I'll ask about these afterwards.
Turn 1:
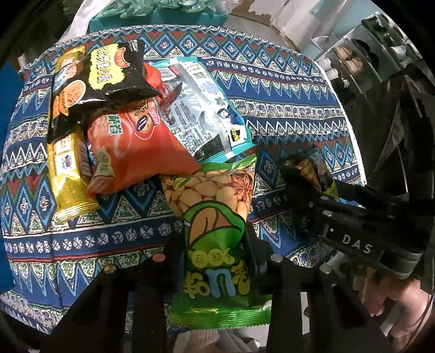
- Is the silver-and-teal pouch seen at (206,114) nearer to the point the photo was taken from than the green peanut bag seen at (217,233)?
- No
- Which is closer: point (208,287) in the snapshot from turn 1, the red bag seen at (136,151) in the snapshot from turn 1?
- Point (208,287) in the snapshot from turn 1
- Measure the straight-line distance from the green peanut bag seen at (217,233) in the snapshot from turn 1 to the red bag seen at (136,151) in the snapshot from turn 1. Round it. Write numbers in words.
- Nine centimetres
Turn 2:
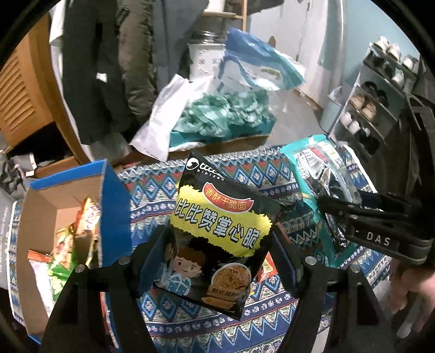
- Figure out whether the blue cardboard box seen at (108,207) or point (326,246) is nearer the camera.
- Point (326,246)
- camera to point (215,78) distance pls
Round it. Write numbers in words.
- Fifty centimetres
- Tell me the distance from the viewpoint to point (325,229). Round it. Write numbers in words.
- Fifteen centimetres
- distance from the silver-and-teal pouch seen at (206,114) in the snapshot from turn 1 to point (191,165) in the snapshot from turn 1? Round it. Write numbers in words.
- Six centimetres
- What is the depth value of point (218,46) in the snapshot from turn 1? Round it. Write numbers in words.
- Twenty centimetres
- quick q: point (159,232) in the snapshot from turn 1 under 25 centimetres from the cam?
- Yes
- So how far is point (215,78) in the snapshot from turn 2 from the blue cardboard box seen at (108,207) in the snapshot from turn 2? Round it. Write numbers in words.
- Fifty-two centimetres
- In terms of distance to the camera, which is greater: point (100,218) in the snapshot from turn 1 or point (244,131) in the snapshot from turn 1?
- Point (244,131) in the snapshot from turn 1
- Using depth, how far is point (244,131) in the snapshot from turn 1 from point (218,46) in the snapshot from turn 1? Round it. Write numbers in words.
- Seventeen centimetres
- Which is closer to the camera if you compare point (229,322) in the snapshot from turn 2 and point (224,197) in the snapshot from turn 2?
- Point (224,197) in the snapshot from turn 2
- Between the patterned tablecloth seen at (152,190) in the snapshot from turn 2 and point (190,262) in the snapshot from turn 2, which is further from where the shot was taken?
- The patterned tablecloth seen at (152,190) in the snapshot from turn 2
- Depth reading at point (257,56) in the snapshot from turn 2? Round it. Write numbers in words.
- Thirty-one centimetres
